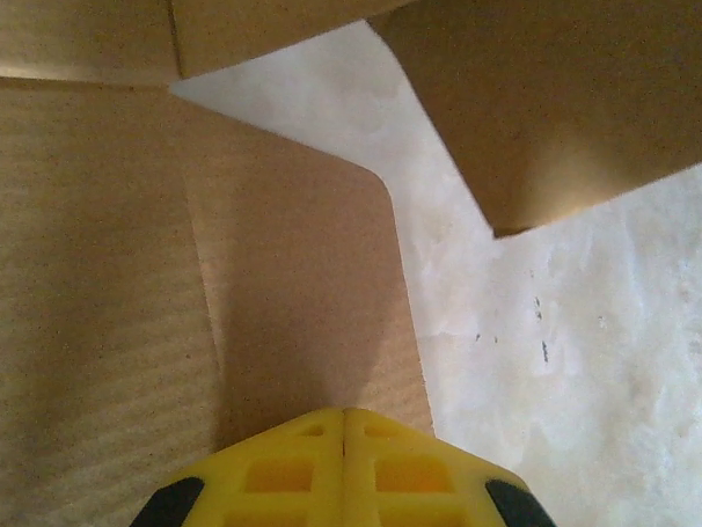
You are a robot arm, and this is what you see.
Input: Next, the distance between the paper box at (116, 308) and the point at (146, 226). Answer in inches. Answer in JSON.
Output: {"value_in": 0.6}
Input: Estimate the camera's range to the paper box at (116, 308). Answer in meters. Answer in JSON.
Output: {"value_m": 0.077}
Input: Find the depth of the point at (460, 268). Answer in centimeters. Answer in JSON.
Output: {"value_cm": 12.9}
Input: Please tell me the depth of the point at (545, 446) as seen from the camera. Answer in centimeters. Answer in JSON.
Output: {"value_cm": 14.2}
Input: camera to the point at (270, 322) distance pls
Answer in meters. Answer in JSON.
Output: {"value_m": 0.093}
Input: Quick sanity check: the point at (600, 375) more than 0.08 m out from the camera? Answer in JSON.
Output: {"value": true}
